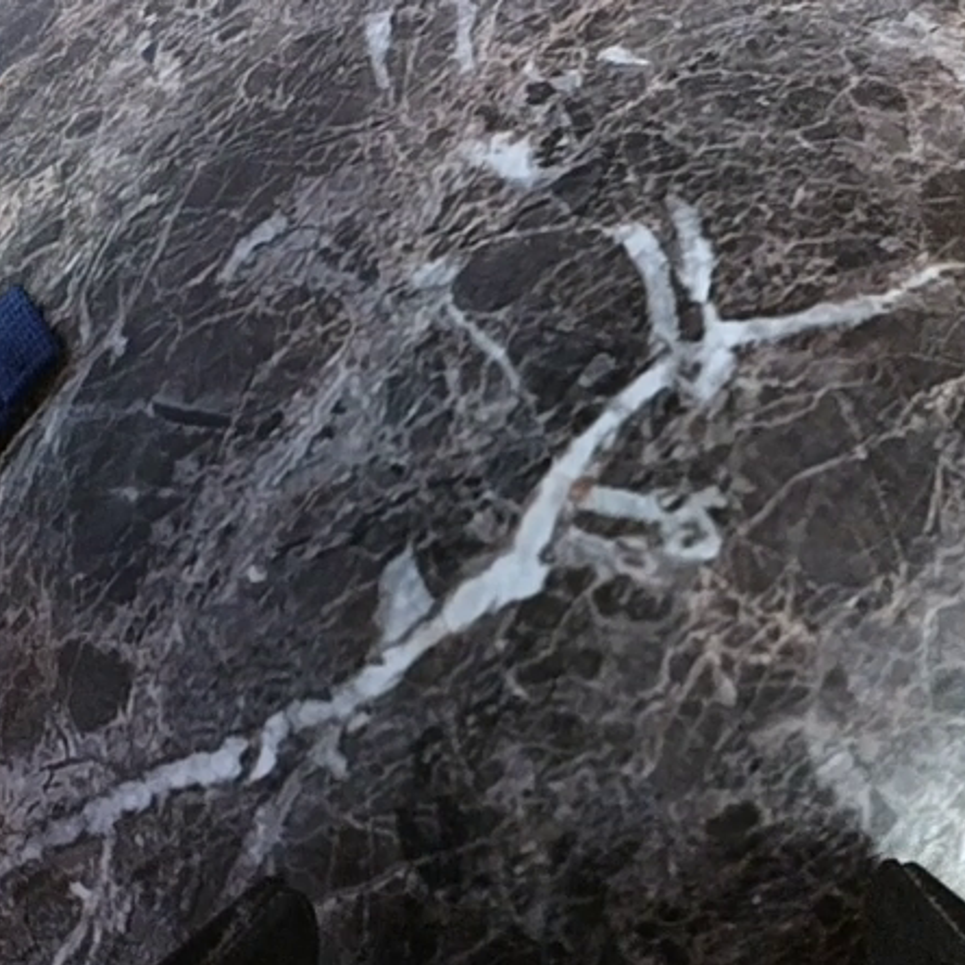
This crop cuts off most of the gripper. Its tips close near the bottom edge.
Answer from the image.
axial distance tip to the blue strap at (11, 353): 5.5 cm
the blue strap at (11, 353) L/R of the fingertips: left
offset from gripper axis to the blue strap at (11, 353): left by 11.3 cm / up by 7.1 cm
